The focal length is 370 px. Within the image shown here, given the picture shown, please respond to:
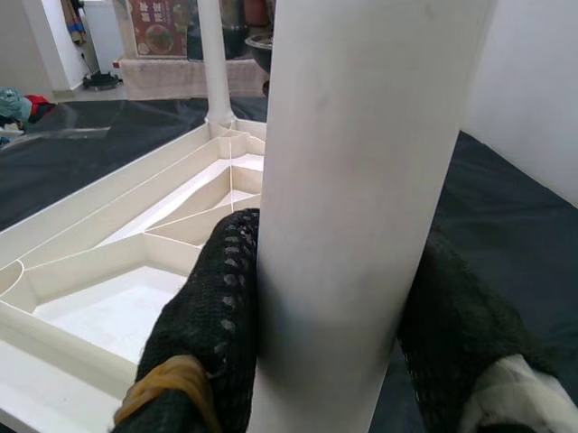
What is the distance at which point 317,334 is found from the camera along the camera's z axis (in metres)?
0.068

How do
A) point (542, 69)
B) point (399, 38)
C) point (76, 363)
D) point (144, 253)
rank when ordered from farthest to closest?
point (542, 69), point (144, 253), point (76, 363), point (399, 38)

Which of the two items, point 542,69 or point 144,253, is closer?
point 144,253

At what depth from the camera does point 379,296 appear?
2.60 inches

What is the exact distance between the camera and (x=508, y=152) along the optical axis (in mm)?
590

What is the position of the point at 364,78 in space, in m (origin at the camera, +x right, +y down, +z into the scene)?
(0.011, -0.019, 0.052)

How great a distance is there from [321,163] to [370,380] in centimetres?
5.1

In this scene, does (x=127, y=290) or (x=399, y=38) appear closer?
(x=399, y=38)

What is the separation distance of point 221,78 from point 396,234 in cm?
56.9

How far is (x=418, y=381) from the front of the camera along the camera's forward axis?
0.069m

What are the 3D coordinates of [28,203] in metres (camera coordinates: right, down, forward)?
(-0.311, -0.012, 0.434)

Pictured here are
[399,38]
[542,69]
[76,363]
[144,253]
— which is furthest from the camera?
[542,69]

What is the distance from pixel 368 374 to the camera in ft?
0.254

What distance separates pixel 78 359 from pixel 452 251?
0.263m

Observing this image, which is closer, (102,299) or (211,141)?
(102,299)

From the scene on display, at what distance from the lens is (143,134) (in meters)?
0.647

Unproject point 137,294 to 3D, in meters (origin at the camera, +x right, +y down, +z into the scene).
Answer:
(-0.128, 0.069, 0.309)

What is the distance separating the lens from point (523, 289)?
1.172 ft

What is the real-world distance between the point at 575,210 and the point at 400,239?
569 millimetres

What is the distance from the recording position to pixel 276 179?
0.063m

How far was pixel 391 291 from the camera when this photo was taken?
0.221 ft

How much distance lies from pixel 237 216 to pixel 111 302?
26.4 cm

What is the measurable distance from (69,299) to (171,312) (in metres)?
0.295
